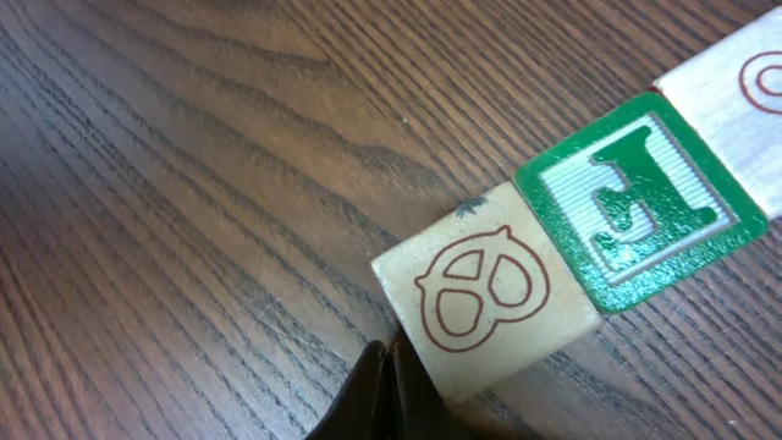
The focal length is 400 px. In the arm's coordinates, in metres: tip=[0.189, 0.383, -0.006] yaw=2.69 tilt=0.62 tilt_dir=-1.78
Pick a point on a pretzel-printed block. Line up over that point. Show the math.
Pretzel-printed block: at (483, 293)
Where the gripper would land: (390, 359)
Gap right in the picture ≈ 0.022 m
Gap up in the picture ≈ 0.017 m
Picture right, in the arm's axes = (cos(yaw), sin(yaw)) = (cos(2.69), sin(2.69)) = (-0.900, 0.436)
Picture up, in the arm's axes = (-sin(yaw), cos(yaw)) = (-0.436, -0.900)
Move = gap right × picture right + gap up × picture up = 0.022 × (-0.900, 0.436) + 0.017 × (-0.436, -0.900) = (-0.027, -0.006) m
Goal = tip + move = (0.189, 0.383) + (-0.027, -0.006) = (0.162, 0.377) m
Distance to move = √((-0.027)² + (-0.006)²) = 0.028 m
Lined up before moving (within 0.02 m)? 0.028 ≥ 0.02, so no
